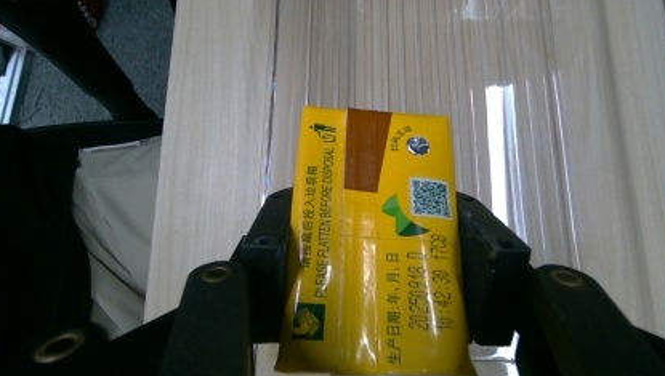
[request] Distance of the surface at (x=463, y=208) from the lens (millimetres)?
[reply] 90
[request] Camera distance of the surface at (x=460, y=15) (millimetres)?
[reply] 222
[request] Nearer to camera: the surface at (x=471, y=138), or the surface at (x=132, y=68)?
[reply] surface at (x=471, y=138)
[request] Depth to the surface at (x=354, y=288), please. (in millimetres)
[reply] 79
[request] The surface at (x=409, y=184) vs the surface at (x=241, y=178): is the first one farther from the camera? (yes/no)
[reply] No.
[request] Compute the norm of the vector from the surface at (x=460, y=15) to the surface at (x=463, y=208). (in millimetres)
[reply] 183
